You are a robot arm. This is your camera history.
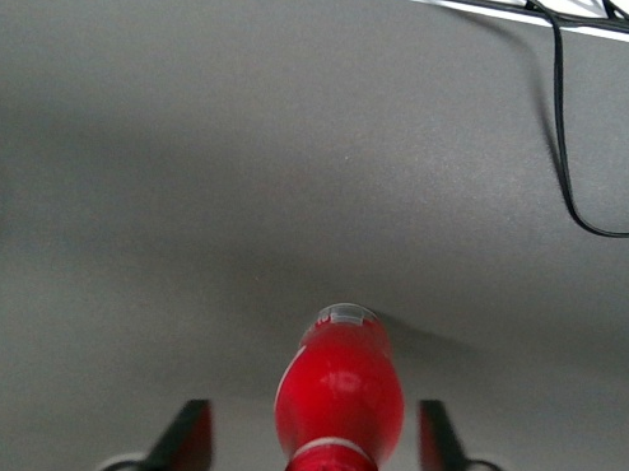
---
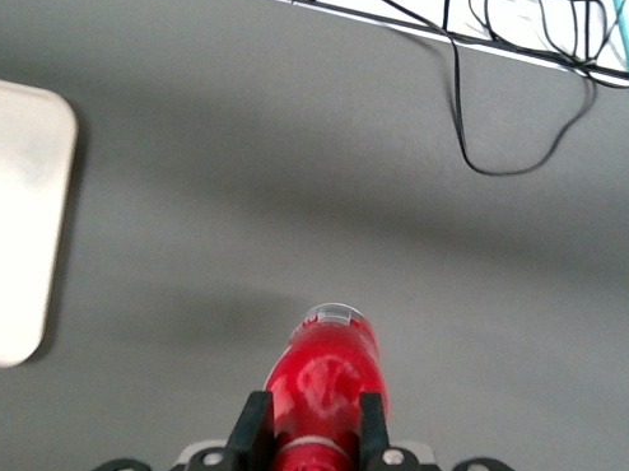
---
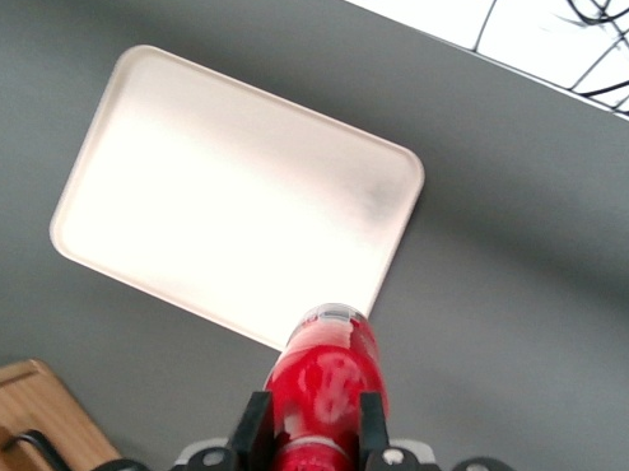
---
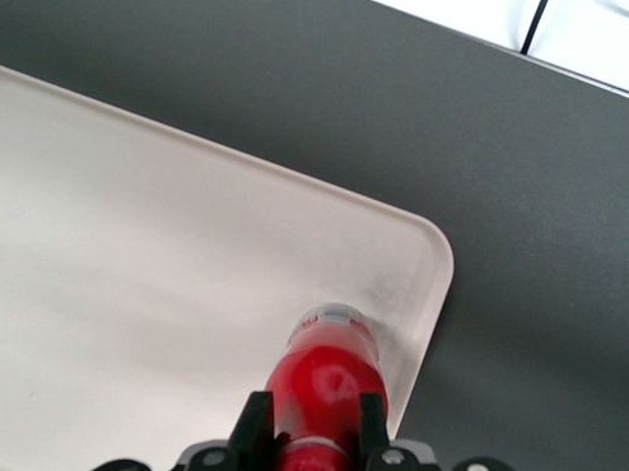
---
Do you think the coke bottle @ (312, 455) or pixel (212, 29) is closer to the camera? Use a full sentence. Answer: Of the coke bottle @ (312, 455) and pixel (212, 29), the camera is closer to the coke bottle @ (312, 455).
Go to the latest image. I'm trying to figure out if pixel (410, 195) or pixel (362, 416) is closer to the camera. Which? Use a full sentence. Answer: Weighing pixel (410, 195) against pixel (362, 416) for camera distance, the nearer is pixel (362, 416).
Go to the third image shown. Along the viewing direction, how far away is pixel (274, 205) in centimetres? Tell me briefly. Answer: Pixel (274, 205) has a depth from the camera of 57.3 cm.
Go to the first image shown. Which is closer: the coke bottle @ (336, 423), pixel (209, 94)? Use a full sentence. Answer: Of the coke bottle @ (336, 423) and pixel (209, 94), the one in front from the camera's view is the coke bottle @ (336, 423).
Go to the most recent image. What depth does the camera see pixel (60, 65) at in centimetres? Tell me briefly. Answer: The distance between the lens and pixel (60, 65) is 35.8 cm.
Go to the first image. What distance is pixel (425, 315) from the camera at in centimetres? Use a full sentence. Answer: From where the picture was taken, pixel (425, 315) is about 29.6 cm away.
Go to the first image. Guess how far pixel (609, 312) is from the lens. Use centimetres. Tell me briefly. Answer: Looking through the camera, pixel (609, 312) is about 28.7 cm away.
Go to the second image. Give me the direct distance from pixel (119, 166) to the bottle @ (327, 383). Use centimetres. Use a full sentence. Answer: The bottle @ (327, 383) lies at a distance from pixel (119, 166) of about 40.0 cm.
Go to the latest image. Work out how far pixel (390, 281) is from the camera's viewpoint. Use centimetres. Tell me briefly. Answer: The camera's distance to pixel (390, 281) comes out to 33.3 cm.
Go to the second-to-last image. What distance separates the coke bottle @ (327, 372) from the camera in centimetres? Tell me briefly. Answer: The depth of the coke bottle @ (327, 372) is 15.9 cm.
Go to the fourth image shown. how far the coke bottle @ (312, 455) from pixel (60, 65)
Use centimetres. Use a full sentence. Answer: In the real scene, the coke bottle @ (312, 455) and pixel (60, 65) are separated by 34.5 cm, point to point.
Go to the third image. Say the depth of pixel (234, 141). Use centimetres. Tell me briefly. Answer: Along the camera's viewing axis, pixel (234, 141) is 58.0 cm out.
